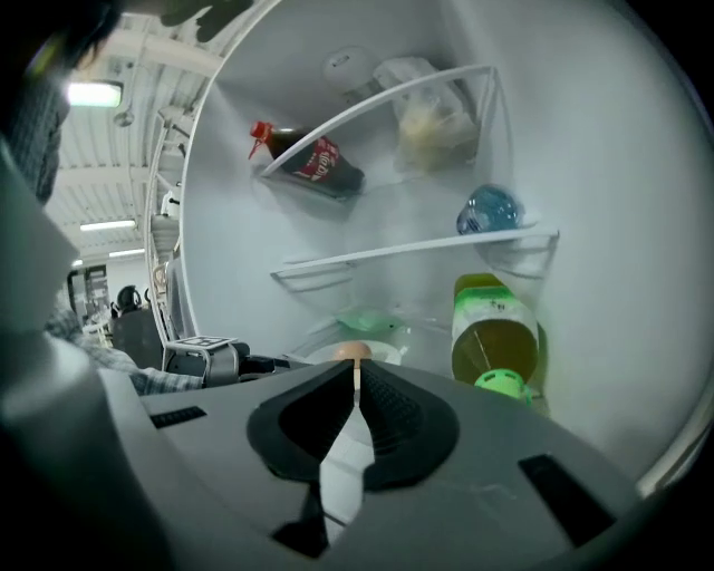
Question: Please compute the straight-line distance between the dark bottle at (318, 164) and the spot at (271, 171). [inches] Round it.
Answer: 4 in

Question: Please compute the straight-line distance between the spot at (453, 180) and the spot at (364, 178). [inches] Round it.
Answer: 9 in

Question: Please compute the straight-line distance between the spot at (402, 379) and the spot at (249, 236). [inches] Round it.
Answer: 13 in

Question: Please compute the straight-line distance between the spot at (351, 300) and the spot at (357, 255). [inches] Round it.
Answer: 14 in

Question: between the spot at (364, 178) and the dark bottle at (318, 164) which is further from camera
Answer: the spot at (364, 178)

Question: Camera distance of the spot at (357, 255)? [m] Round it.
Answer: 0.19 m

